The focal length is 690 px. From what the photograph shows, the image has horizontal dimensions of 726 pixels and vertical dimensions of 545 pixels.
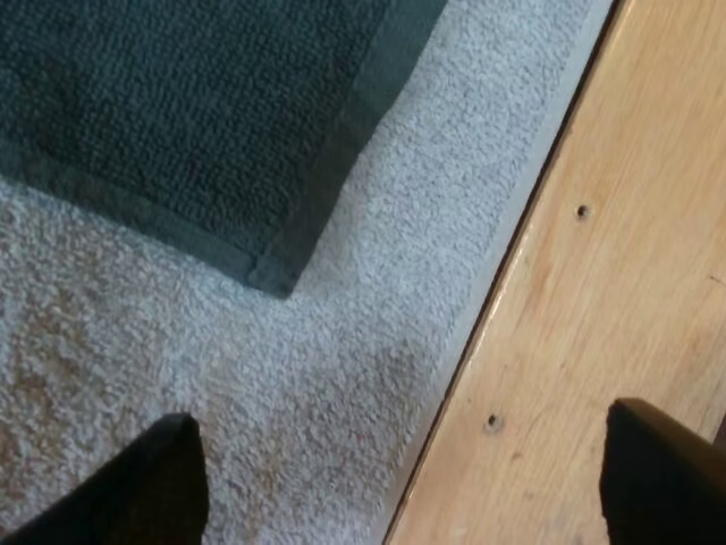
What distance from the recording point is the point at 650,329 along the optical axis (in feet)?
0.709

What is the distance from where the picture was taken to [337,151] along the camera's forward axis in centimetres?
17.8

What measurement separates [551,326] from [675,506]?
0.128 m

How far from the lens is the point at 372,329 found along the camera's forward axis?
18.7 cm

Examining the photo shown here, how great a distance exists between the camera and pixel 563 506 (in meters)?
0.214

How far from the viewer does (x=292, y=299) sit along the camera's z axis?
17.9 centimetres

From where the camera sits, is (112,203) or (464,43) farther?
(464,43)

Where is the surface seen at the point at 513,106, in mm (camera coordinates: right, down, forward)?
(38, -50, 192)

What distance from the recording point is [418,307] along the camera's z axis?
0.190 metres

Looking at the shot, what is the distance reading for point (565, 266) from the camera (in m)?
0.204

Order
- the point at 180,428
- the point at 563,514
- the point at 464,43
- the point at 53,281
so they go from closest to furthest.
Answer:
the point at 180,428 < the point at 53,281 < the point at 464,43 < the point at 563,514

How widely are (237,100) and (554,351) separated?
114 mm

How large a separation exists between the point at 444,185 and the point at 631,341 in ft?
0.259

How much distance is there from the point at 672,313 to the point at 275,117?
5.36 inches

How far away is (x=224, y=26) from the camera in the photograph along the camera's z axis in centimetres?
16.4

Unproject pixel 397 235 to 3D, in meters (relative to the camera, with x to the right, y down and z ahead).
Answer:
(0.006, -0.013, 0.186)

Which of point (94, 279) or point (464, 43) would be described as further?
point (464, 43)

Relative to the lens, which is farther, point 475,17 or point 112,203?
point 475,17

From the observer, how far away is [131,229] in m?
0.164

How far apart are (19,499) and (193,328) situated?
0.182 ft

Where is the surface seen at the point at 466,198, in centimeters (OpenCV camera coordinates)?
(2.5, -2.4, 19.1)

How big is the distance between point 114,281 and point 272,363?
4.4 centimetres

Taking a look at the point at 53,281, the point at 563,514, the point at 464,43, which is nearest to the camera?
the point at 53,281
